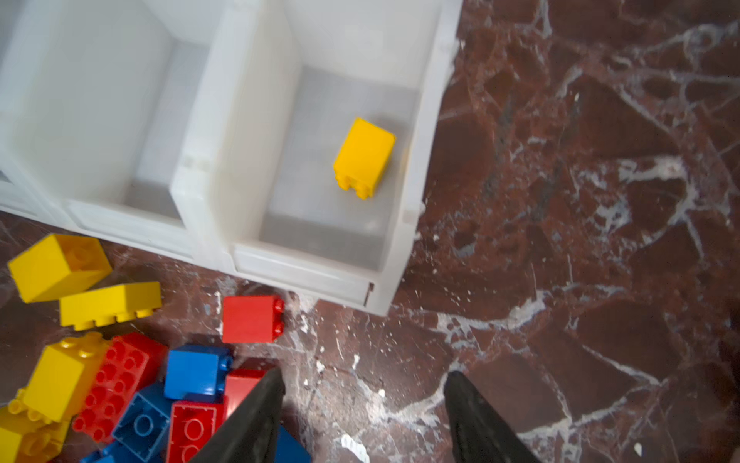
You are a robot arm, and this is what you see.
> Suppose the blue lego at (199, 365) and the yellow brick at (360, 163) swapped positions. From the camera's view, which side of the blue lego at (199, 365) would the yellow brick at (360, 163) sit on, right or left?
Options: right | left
left
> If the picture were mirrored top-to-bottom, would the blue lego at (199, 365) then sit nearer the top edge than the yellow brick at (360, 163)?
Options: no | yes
yes
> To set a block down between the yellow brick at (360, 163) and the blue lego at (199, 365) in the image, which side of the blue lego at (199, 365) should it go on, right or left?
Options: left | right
right
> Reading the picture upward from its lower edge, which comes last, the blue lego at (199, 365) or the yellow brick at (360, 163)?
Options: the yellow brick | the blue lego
the yellow brick
